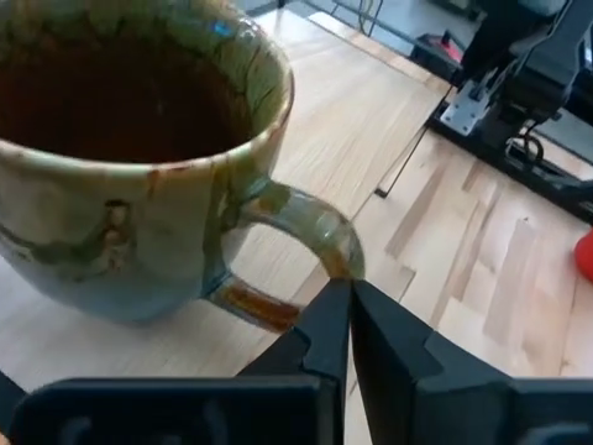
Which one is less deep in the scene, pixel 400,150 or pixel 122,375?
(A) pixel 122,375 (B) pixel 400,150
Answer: (A)
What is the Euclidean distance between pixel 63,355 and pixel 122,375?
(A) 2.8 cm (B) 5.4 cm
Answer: (A)
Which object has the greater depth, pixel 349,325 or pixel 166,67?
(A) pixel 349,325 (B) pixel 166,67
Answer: (B)
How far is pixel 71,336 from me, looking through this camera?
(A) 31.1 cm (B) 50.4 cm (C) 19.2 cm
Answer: (C)
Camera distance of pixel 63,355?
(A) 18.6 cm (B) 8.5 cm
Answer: (A)
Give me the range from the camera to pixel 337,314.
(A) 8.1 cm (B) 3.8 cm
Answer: (A)
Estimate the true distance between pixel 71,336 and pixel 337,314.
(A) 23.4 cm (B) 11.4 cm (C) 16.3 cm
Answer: (C)
